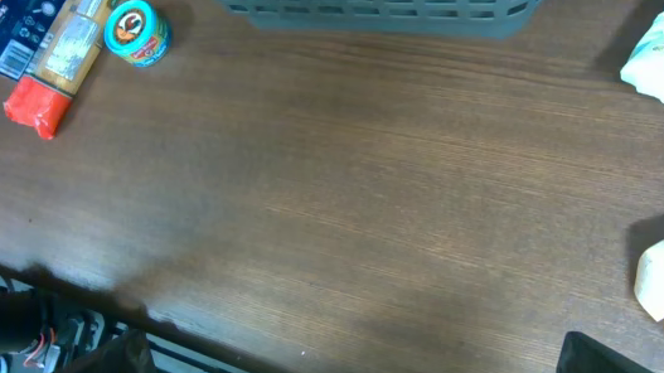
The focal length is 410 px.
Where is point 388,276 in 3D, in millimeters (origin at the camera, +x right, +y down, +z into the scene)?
(53, 83, 372)

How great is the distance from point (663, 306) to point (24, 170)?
719 millimetres

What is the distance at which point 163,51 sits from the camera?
0.530m

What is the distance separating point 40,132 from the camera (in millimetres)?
549

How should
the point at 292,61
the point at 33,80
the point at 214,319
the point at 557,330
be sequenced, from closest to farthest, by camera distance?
the point at 557,330
the point at 214,319
the point at 292,61
the point at 33,80

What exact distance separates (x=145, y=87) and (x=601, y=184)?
51.8cm

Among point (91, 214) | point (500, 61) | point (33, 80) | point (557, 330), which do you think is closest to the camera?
point (557, 330)

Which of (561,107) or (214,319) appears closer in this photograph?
(561,107)

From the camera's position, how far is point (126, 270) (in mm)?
471

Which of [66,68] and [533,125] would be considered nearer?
[533,125]

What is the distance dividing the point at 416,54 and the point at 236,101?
20.8cm

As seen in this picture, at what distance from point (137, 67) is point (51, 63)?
0.113 meters

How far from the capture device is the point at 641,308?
29.9 cm

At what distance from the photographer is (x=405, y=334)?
1.161 ft

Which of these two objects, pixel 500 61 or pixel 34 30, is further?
pixel 34 30

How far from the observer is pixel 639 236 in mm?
312

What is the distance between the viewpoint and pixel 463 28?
0.375 m

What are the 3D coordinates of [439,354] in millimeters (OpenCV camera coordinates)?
(92, 145, 340)

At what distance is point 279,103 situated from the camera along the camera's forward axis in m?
0.459

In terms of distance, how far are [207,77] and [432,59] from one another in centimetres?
26.6

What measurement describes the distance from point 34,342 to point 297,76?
40.2 centimetres

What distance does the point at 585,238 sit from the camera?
0.324 meters

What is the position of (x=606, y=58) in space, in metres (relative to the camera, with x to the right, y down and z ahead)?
(0.247, -0.115, 0.355)
